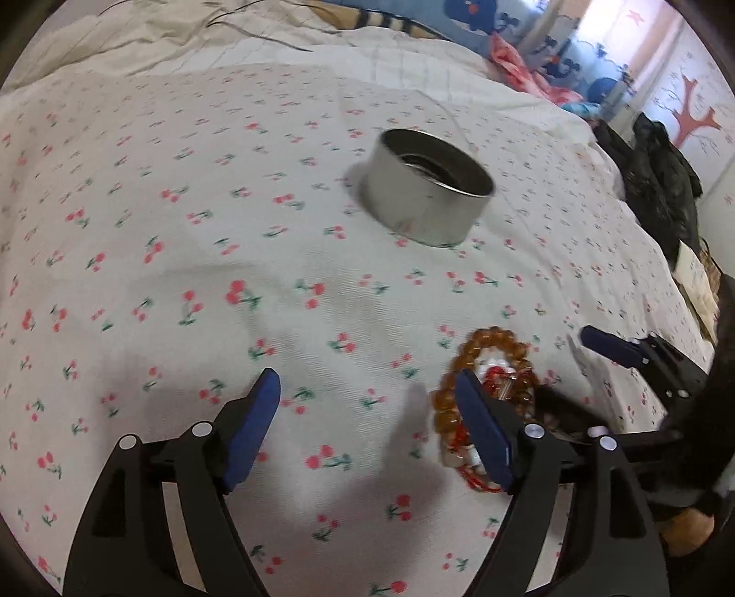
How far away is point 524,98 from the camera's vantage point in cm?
51.4

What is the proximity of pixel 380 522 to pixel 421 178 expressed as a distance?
18.6 cm

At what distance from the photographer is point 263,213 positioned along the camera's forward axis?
15.7cm

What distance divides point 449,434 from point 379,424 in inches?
1.45

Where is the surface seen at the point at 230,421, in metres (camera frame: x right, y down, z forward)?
(-0.043, 0.038, 0.077)

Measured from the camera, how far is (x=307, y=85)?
0.936 ft

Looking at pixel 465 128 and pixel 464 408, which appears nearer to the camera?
pixel 464 408

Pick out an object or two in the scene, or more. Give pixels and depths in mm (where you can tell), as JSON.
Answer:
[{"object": "pink cloth", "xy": [519, 69]}, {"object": "round metal tin", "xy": [424, 188], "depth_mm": 165}, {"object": "cherry-print bedsheet", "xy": [229, 229], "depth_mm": 143}, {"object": "rumpled white duvet", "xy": [183, 41]}]

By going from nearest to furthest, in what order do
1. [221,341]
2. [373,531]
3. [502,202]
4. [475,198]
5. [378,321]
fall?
1. [373,531]
2. [221,341]
3. [378,321]
4. [475,198]
5. [502,202]

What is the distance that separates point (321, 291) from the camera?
142mm

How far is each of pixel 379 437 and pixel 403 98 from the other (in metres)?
0.411

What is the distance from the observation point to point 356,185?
0.210 m

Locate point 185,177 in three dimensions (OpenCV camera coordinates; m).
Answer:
(-0.120, -0.082, 0.148)

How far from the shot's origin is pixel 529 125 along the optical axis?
18.44 inches

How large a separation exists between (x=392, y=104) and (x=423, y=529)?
0.418 m

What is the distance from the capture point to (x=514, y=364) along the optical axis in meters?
0.154

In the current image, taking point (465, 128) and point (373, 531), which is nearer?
point (373, 531)

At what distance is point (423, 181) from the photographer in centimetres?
16.2
